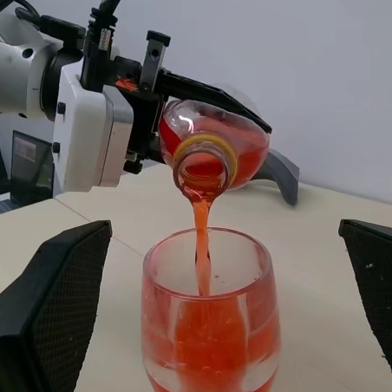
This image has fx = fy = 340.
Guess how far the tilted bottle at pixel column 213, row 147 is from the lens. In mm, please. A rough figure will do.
Depth: 161 mm.
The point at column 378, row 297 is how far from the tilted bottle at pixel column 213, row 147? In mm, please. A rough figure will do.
Close to 98 mm.
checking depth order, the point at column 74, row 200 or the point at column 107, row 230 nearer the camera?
The point at column 107, row 230, it seems.
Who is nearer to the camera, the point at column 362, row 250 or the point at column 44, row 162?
The point at column 362, row 250.
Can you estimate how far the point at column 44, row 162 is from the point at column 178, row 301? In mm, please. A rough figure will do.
My estimate is 873 mm.
